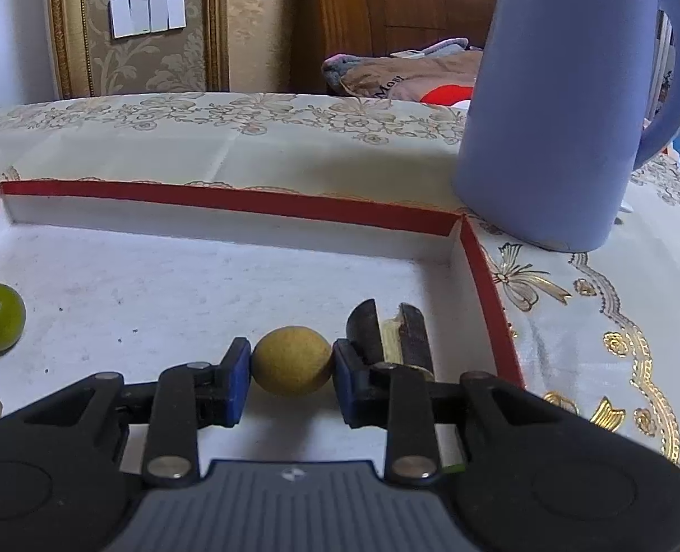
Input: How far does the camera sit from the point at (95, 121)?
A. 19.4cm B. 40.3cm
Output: B
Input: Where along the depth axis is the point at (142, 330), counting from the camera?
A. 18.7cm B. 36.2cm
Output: A
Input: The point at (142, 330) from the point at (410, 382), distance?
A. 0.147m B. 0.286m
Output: A
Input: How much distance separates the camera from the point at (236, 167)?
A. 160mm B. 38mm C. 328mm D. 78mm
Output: C
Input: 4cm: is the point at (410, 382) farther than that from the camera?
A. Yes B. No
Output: A
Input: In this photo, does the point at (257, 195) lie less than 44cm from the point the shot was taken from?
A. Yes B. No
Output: A
